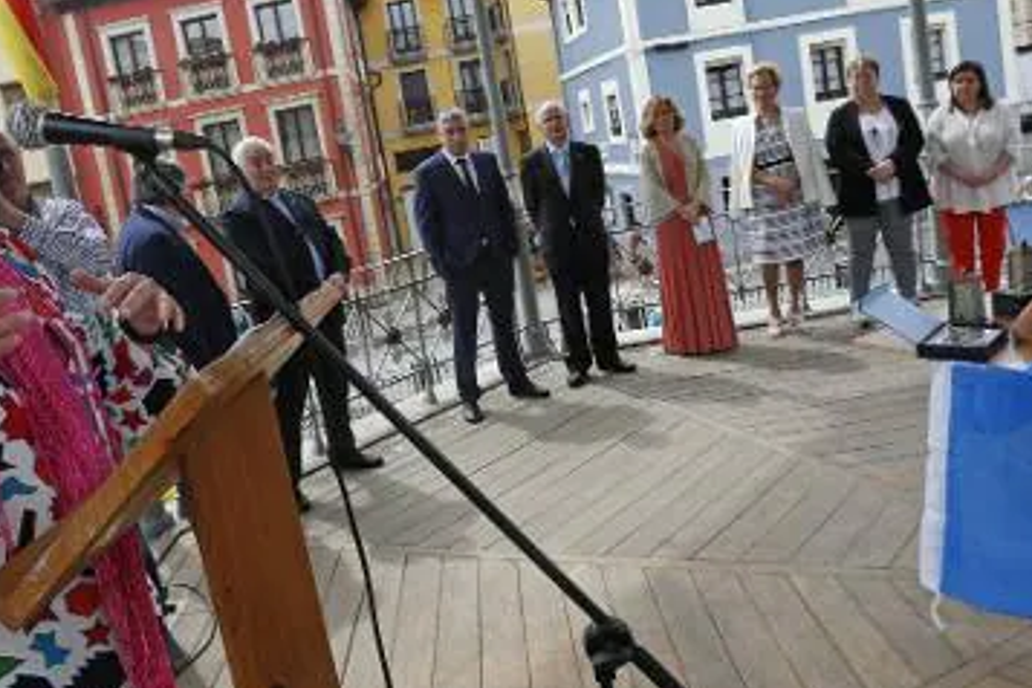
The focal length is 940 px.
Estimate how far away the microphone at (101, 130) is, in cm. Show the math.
Edge pixels: (10, 114), (219, 150)
Physical span parallel to the image plane ≈ 30.6 cm
Span in the image = √((219 - 10)² + (150 - 114)²) = 212 px
Depth = focal length · physical span / span in the image = 940 · 30.6 / 212 = 135.7 cm
